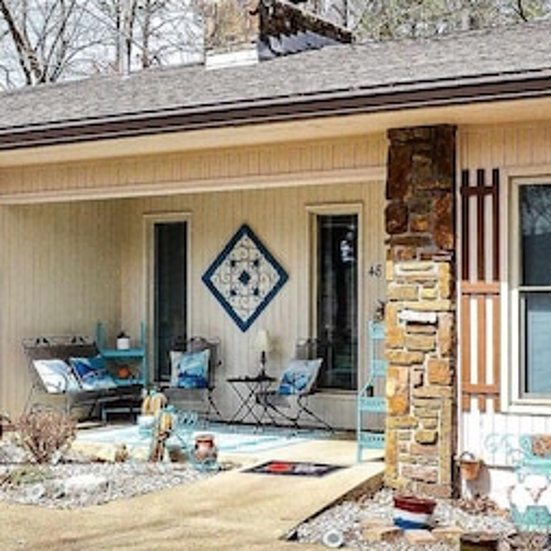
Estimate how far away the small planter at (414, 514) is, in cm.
635.9
